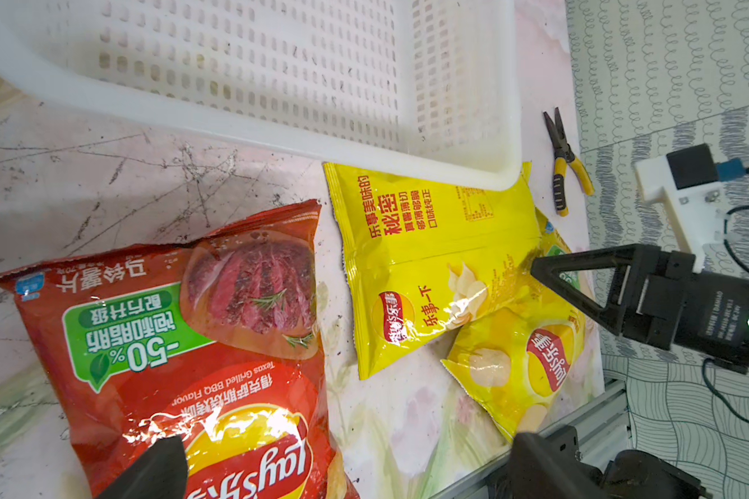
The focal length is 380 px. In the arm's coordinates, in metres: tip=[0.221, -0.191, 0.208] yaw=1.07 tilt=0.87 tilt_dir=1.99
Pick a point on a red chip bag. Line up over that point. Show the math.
Red chip bag: pixel (173, 335)
Spot straight below the gripper: (210, 389)
Gap right in the picture: about -0.018 m
Gap up in the picture: about 0.025 m
Picture right, in the arm's axes = (cos(yaw), sin(yaw)) = (cos(1.07), sin(1.07)) = (0.480, 0.877)
Picture up, in the arm's axes = (-sin(yaw), cos(yaw)) = (-0.877, 0.480)
Move = gap right * picture right + gap up * picture up = -0.018 * (0.480, 0.877) + 0.025 * (-0.877, 0.480) = (-0.031, -0.004) m
Target = tip + move = (0.221, -0.191) + (-0.031, -0.004) = (0.190, -0.195) m
Distance to move = sqrt((-0.031)^2 + (-0.004)^2) = 0.031 m
Already lined up (within 0.02 m)? 0.031 >= 0.02, so no
